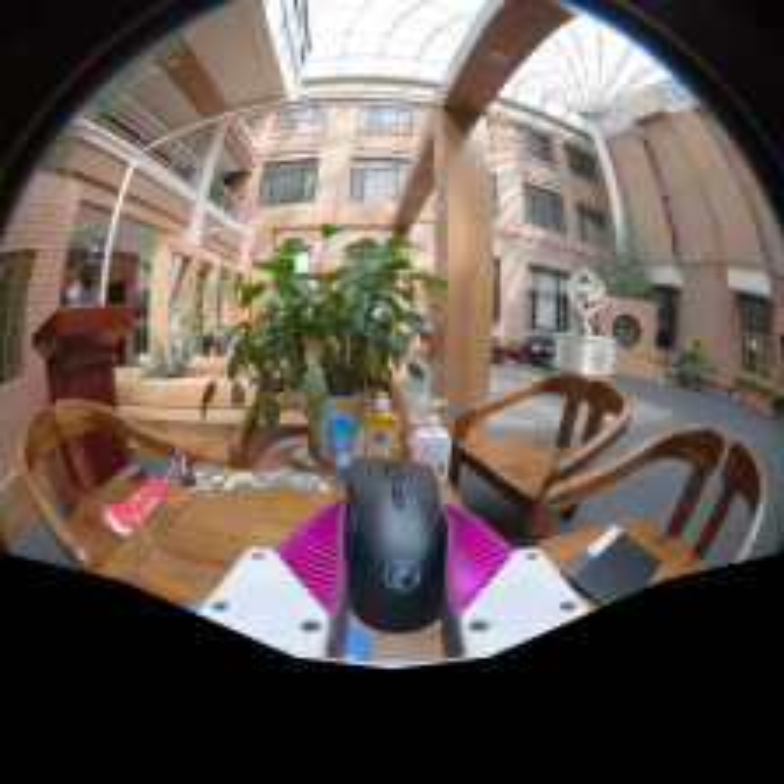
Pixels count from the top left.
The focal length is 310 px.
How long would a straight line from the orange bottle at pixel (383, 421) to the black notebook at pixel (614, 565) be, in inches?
27.6 in

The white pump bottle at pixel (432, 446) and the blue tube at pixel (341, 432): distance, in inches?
8.1 in

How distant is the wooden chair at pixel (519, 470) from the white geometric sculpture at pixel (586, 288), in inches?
214.9 in

